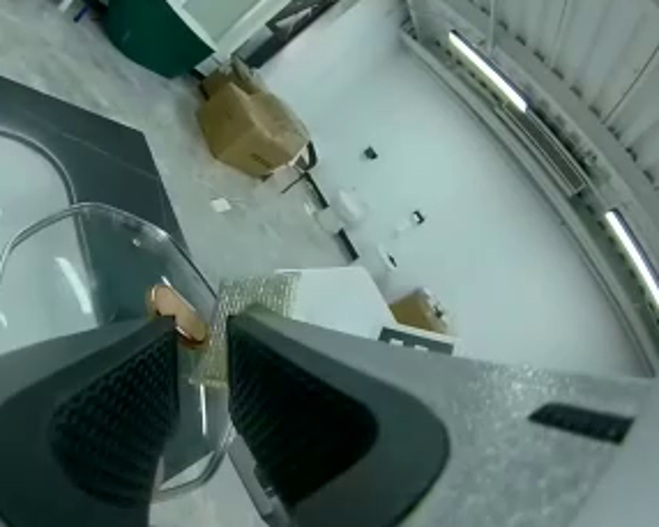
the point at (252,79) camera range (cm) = 309
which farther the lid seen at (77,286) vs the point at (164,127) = point at (164,127)
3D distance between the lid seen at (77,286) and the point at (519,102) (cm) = 405
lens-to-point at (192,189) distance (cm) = 209
